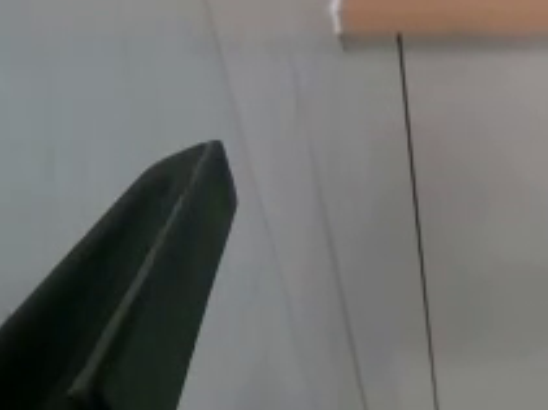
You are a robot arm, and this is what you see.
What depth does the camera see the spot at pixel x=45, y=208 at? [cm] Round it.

About 22 cm.

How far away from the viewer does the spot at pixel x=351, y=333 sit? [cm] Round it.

The spot at pixel x=351, y=333 sits about 56 cm away.

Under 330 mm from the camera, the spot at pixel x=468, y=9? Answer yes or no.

no

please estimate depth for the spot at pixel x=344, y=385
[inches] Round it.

21 in from the camera.

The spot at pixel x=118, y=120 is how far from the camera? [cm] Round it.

Its depth is about 25 cm.

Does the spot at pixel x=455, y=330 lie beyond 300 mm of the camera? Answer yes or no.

yes

